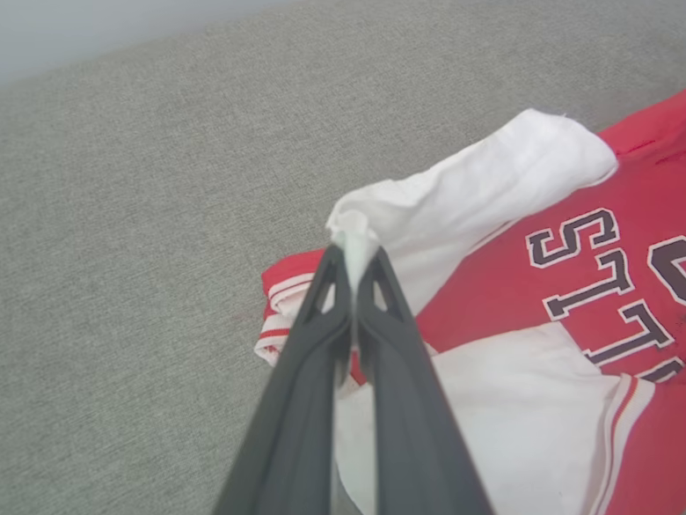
What's the as-the-crow-flies distance from the spot at pixel (68, 479) to the spot at pixel (353, 38)?
a. 3.2 inches
b. 1.6 inches
c. 6.7 inches
d. 13.7 inches
d
the depth at the spot at pixel (654, 497)?
a. 3.7 inches
b. 7.7 inches
b
How far away does the spot at pixel (144, 308) sit from the point where this was shot?
a. 3.8 inches
b. 6.0 inches
c. 2.4 inches
d. 9.4 inches
d
Which one is closer up, the spot at pixel (433, 41) or the spot at pixel (68, 479)?
a. the spot at pixel (433, 41)
b. the spot at pixel (68, 479)
b
distance from the spot at pixel (142, 315) to the spot at pixel (433, 41)?
a. 18.0 inches
b. 11.9 inches
b
Of the two, the spot at pixel (353, 38) and the spot at pixel (142, 315), which one is farther back?
a. the spot at pixel (353, 38)
b. the spot at pixel (142, 315)
a
Need depth of the spot at pixel (18, 214) from the camera.
a. 30.5 inches
b. 21.5 inches
c. 15.1 inches
d. 10.6 inches
d
